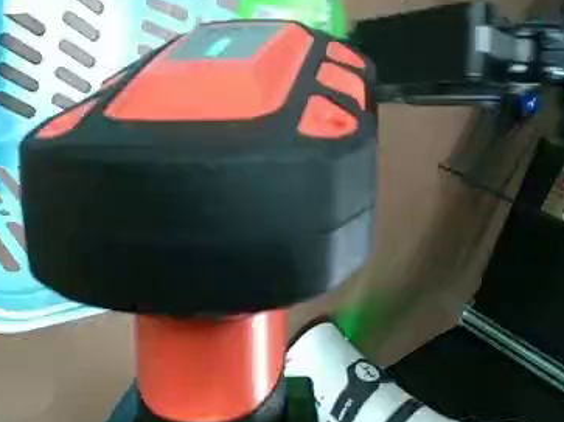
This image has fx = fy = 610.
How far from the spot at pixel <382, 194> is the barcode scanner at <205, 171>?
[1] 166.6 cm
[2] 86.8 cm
[2]
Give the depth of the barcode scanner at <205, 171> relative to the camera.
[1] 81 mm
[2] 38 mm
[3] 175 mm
[1]
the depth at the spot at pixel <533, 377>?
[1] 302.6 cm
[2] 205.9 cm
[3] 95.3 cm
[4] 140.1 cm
[4]
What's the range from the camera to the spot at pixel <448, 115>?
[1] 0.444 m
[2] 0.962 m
[2]
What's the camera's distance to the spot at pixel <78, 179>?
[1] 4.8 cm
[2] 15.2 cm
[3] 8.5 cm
[3]
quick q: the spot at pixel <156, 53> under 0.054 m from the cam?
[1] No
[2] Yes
[1]
